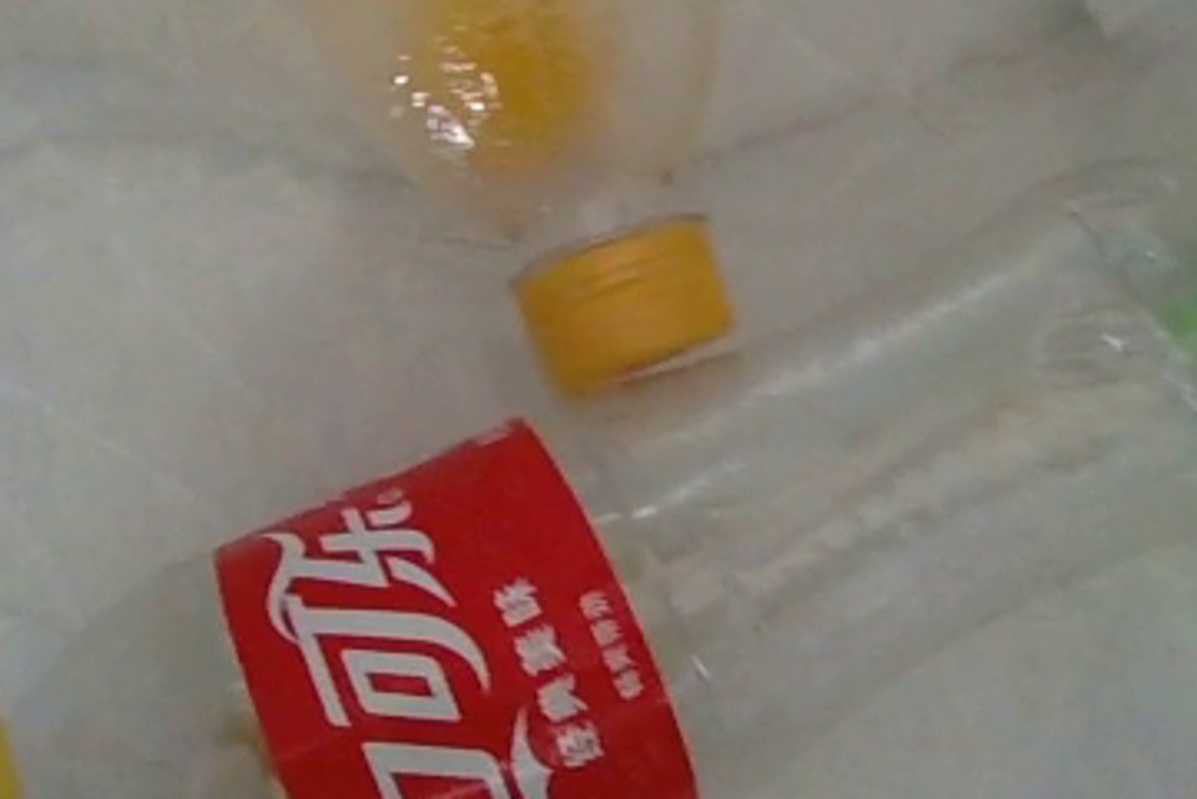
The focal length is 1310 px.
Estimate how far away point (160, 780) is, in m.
0.20
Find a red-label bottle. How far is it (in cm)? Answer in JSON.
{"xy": [455, 701], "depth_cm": 15.2}
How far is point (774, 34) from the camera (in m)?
0.25
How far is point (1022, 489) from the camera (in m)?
0.20
